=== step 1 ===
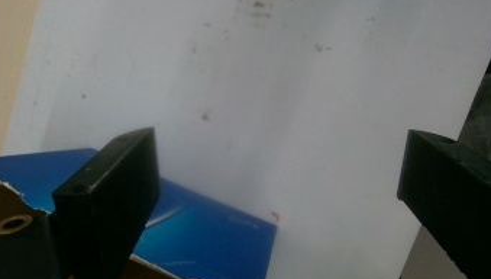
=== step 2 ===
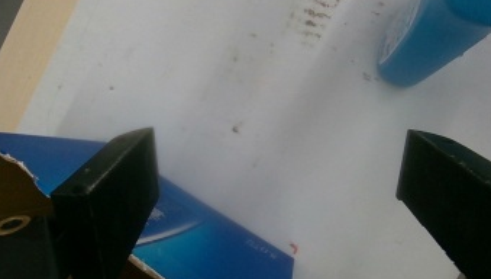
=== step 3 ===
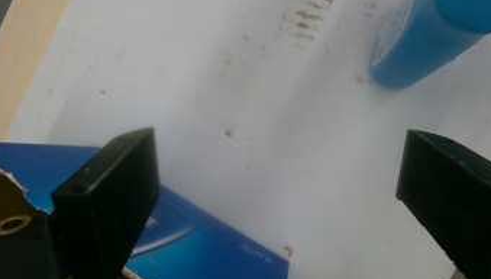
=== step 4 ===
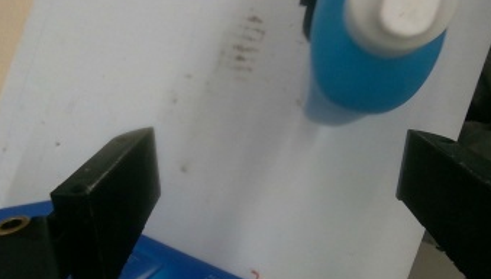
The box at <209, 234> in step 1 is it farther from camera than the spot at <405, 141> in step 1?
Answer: No.
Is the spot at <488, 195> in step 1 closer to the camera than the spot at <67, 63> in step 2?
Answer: Yes.
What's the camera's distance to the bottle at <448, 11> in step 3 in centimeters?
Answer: Approx. 16.0 cm.
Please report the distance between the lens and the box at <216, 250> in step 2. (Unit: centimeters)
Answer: Approx. 24.8 cm.
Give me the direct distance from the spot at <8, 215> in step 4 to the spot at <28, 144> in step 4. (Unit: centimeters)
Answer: Approx. 12.2 cm.
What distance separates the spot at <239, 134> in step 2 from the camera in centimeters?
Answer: Approx. 33.7 cm.
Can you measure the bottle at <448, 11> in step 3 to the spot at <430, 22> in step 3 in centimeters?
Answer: Approx. 1.5 cm.
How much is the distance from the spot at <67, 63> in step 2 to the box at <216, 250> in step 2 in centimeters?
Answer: Approx. 29.3 cm.
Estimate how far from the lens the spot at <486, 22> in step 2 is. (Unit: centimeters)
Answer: Approx. 15.9 cm.
